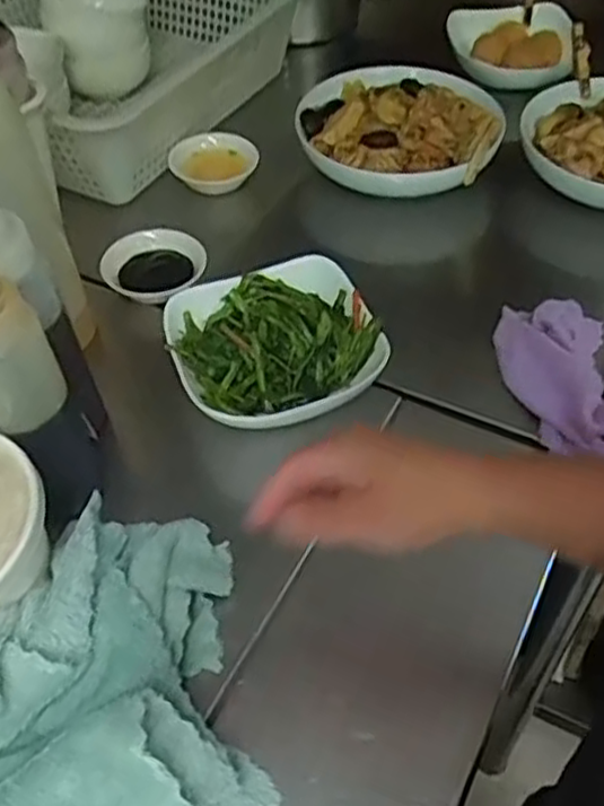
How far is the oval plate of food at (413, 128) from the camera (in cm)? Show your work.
Opposite edges: (294, 128), (506, 128)
Physical size ≈ 21.2 cm
Apparent size = 506 − 294 = 212 px
Focal length ≈ 790 px
Depth = focal length × physical size ÷ apparent size = 790 × 21.2 ÷ 212 = 79.0 cm
